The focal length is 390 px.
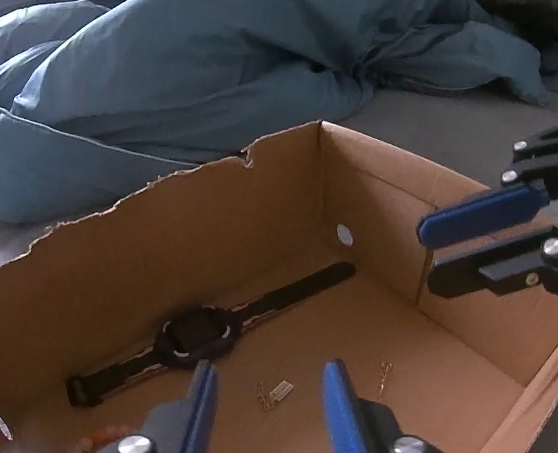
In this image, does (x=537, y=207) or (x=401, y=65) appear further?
(x=401, y=65)

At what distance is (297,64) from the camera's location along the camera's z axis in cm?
51.1

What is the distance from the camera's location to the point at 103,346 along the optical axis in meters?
0.24

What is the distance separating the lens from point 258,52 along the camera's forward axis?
0.46 meters

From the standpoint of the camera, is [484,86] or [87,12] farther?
[484,86]

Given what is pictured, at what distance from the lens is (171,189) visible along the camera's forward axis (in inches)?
9.12

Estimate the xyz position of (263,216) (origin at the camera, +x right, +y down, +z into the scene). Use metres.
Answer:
(-0.011, -0.007, 0.285)

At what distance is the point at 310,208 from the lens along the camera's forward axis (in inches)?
12.26

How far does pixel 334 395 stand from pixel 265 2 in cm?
45.8

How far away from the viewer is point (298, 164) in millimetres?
286

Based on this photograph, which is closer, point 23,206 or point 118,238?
point 118,238

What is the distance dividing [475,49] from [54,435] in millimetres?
844

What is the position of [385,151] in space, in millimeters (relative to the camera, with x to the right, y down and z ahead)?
(68, -50, 246)

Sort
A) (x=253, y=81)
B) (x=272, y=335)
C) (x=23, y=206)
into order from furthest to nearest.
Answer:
(x=253, y=81) > (x=23, y=206) > (x=272, y=335)

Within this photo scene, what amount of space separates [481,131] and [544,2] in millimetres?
481

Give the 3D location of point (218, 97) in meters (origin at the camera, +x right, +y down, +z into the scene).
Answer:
(-0.070, -0.155, 0.446)

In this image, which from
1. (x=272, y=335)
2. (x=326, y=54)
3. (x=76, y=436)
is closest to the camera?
(x=76, y=436)

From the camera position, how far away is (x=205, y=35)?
1.330 ft

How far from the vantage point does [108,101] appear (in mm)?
390

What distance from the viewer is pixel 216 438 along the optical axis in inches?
7.91

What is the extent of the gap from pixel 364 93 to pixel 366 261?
1.439ft

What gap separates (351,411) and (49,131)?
0.41m

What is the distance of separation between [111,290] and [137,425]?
0.09 m
